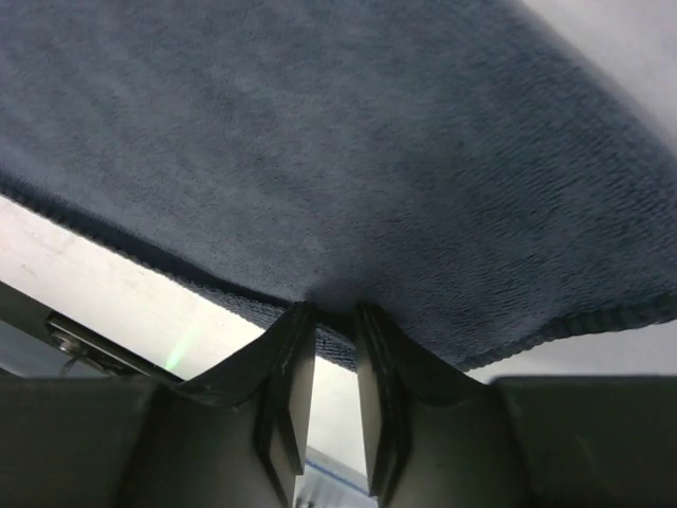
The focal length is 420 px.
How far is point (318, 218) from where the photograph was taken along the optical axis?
11.7 cm

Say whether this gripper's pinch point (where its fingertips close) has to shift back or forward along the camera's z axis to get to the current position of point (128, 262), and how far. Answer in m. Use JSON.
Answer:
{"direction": "forward", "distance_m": 0.046}

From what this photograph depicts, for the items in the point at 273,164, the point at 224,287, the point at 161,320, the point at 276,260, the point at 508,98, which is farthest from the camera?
the point at 161,320

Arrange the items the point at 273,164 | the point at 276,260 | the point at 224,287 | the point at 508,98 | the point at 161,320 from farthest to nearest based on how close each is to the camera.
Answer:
the point at 161,320 → the point at 224,287 → the point at 276,260 → the point at 273,164 → the point at 508,98

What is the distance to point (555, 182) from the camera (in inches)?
3.34

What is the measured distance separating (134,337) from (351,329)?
0.202m

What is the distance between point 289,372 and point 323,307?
0.063 m

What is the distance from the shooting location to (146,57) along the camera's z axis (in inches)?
3.87

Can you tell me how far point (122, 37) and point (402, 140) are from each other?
0.230 ft

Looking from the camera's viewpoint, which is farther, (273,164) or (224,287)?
(224,287)

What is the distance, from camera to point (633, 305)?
0.322 feet

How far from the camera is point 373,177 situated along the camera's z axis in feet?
0.329

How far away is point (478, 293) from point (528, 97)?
0.180ft

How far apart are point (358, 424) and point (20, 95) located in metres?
0.226

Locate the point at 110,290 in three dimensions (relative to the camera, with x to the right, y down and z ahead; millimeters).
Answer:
(-126, 21, 231)

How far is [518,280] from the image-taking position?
0.105 metres

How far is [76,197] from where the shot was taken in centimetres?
15.5

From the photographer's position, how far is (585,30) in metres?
0.065

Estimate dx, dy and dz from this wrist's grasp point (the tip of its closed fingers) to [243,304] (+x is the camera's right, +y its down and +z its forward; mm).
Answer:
(-33, 1, 12)

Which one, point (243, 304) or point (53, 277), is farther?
point (53, 277)

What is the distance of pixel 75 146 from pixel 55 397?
127 mm

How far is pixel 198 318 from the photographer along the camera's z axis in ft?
0.706

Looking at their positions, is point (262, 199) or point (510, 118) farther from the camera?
point (262, 199)

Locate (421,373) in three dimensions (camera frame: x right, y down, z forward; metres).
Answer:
(0.017, 0.023, 0.081)

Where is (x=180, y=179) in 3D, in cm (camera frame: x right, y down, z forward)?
(-4.7, -2.2, 12.6)

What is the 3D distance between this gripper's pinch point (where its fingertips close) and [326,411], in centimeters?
13.1

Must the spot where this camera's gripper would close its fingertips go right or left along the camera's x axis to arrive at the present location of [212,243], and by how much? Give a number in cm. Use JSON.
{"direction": "left", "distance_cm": 4.0}
